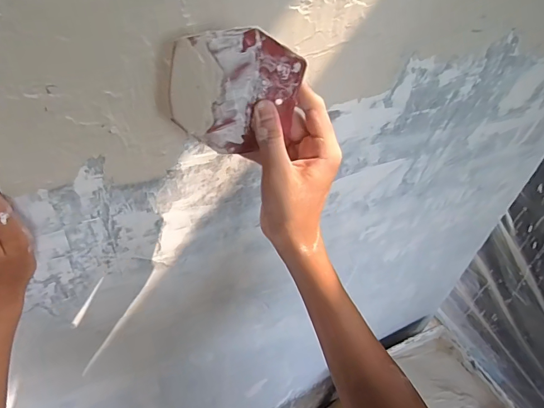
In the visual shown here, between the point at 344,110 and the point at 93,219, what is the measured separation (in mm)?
284

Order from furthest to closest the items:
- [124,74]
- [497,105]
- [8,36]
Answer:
[497,105] > [124,74] > [8,36]

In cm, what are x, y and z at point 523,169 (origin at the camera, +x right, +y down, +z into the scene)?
(48.5, -6.7, 74.6)

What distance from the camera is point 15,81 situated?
263 millimetres

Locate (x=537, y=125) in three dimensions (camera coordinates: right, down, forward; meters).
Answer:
(0.457, -0.136, 0.667)

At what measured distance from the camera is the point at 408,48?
16.50 inches

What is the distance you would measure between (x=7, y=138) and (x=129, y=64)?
0.104 m

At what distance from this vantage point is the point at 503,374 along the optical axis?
1.377 meters

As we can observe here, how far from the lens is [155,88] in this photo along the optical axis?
311 millimetres

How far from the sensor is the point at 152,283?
0.463 m

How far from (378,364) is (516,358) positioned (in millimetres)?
1234

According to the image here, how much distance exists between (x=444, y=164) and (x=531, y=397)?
1136 mm

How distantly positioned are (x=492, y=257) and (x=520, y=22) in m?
0.922

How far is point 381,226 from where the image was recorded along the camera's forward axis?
0.631 metres

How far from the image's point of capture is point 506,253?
114.8 centimetres

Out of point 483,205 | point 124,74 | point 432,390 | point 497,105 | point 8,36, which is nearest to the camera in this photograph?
point 8,36

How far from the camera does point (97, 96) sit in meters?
0.296

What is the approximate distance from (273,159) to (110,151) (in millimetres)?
144

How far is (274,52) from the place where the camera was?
279 mm

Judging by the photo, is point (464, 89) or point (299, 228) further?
point (464, 89)

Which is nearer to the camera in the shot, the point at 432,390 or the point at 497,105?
the point at 497,105

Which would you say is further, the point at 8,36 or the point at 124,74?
the point at 124,74

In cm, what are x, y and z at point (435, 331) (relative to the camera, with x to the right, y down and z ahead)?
(44.5, 34.7, 105.6)
